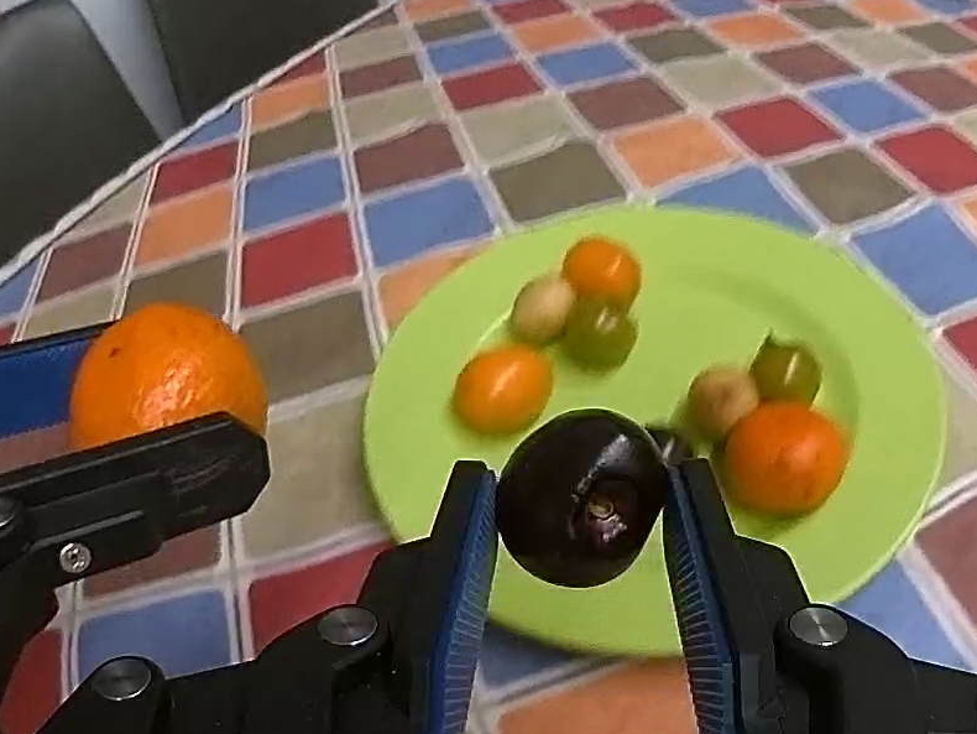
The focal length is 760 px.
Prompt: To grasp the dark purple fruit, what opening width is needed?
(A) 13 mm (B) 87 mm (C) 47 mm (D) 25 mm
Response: (D)

